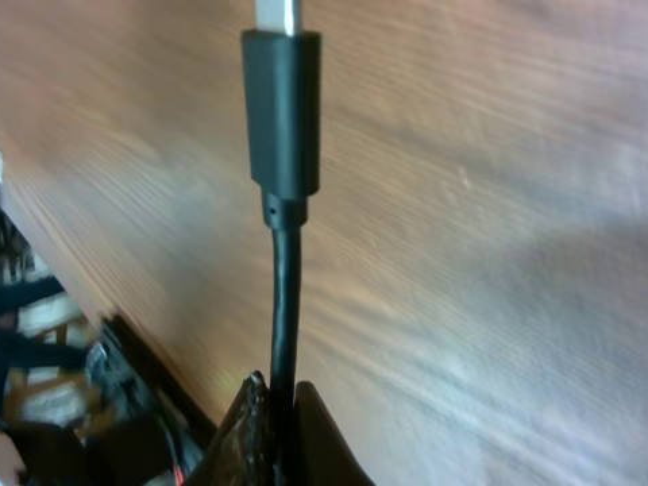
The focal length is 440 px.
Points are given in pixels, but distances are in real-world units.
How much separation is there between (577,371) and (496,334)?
0.115 ft

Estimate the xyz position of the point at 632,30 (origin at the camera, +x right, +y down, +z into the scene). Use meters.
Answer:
(0.110, -0.076, 0.164)

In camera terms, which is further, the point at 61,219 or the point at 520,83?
the point at 61,219

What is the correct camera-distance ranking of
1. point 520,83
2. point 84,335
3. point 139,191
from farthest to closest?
point 84,335 → point 139,191 → point 520,83

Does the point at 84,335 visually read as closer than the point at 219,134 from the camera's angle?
No

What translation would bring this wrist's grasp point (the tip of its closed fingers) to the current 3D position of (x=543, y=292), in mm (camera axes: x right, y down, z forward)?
(103, -13, 103)

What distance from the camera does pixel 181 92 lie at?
335 mm

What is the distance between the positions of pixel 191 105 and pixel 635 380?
314mm

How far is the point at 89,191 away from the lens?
469 millimetres

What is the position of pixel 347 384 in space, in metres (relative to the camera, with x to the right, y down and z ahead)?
(0.014, 0.089, 0.278)

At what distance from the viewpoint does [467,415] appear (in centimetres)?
23.1

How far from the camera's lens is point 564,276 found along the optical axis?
0.629 ft

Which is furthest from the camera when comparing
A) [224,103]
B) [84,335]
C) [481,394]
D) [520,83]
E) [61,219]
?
[84,335]

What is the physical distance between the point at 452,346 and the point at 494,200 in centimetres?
7.7

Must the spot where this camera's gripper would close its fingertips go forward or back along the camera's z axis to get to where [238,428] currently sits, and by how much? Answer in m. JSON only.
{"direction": "back", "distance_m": 0.025}

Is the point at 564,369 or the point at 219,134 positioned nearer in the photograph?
the point at 564,369

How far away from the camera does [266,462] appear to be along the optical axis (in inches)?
2.42

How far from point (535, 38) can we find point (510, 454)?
0.19 meters

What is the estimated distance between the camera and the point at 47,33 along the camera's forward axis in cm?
47.5

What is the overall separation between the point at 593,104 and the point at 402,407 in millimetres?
178

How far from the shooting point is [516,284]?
0.672 ft

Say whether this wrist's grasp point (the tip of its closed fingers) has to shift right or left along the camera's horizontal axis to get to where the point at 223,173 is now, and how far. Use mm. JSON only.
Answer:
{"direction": "left", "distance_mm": 67}

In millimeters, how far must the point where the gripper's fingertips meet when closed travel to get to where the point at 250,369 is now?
257

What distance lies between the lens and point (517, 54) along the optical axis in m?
0.19

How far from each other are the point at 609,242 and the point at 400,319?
106mm

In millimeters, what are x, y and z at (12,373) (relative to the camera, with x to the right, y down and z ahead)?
(-1212, 508, 1605)

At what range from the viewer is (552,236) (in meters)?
0.19
